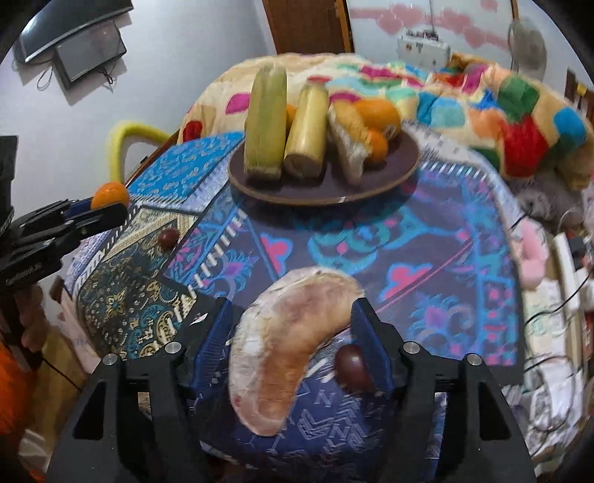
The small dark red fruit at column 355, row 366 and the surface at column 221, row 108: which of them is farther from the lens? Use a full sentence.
In terms of distance to the camera, between the small dark red fruit at column 355, row 366 and the surface at column 221, row 108 the larger belongs to the surface at column 221, row 108.
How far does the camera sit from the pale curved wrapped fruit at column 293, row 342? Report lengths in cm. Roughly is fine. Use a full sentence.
The camera sees the pale curved wrapped fruit at column 293, row 342 at a depth of 10 centimeters.
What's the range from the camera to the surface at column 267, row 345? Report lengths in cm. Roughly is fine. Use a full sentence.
The camera sees the surface at column 267, row 345 at a depth of 10 centimeters.
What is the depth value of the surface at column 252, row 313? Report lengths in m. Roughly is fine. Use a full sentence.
Measured from the camera, the surface at column 252, row 313 is 0.11 meters away.
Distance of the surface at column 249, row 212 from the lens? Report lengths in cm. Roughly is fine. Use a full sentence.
The depth of the surface at column 249, row 212 is 20 centimeters.
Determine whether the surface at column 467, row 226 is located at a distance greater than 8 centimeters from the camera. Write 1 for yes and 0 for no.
1
